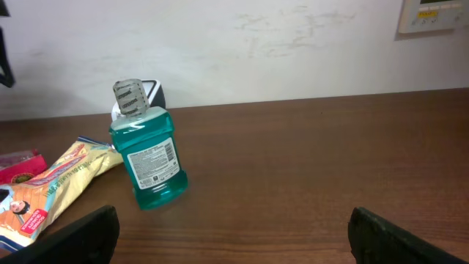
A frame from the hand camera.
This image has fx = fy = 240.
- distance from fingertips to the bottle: 21.6 cm
